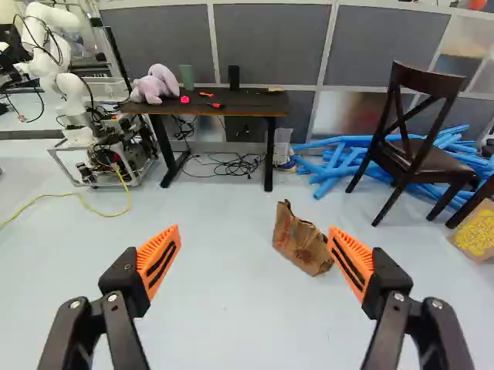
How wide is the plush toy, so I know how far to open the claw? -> ~28.0 cm.
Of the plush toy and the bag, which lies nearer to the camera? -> The bag.
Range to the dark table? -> ~129.6 cm.
